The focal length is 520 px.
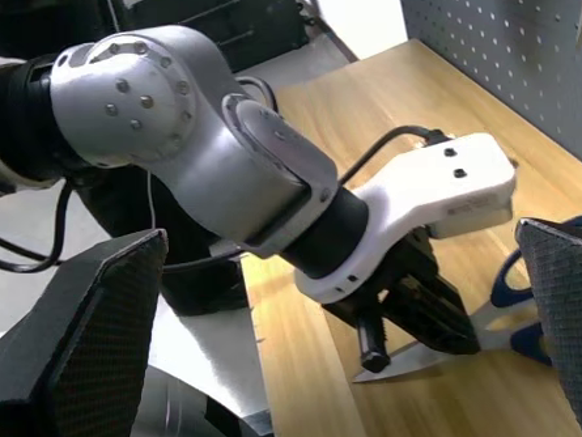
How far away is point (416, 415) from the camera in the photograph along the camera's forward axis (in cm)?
29.2

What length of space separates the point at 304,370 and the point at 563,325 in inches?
10.40

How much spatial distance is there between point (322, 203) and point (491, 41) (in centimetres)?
35.4

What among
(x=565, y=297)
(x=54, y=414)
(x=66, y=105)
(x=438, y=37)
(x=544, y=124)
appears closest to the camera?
(x=54, y=414)

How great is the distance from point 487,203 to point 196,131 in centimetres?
13.9

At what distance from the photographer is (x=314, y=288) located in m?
0.276

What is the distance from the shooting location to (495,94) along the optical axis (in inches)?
21.09

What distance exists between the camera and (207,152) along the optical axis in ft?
0.752

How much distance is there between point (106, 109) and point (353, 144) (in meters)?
0.343

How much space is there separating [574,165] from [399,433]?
0.266 meters

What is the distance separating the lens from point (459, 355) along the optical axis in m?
0.312

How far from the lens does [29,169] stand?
25.6cm

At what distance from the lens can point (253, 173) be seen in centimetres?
22.6

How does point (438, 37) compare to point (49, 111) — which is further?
point (438, 37)

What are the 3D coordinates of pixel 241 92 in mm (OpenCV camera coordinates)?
(-23, -60, 244)

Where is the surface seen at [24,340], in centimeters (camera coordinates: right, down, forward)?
(-3.3, 1.5, 6.5)

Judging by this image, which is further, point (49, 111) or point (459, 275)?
point (459, 275)

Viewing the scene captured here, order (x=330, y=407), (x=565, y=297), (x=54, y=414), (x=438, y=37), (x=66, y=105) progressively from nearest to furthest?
(x=54, y=414)
(x=565, y=297)
(x=66, y=105)
(x=330, y=407)
(x=438, y=37)

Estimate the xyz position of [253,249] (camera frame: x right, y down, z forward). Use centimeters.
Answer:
(-1.9, 1.5, 25.6)

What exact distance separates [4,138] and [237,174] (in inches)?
4.54

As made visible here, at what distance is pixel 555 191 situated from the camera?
395 millimetres

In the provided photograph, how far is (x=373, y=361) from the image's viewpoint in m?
0.270

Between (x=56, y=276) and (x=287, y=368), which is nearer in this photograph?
(x=56, y=276)
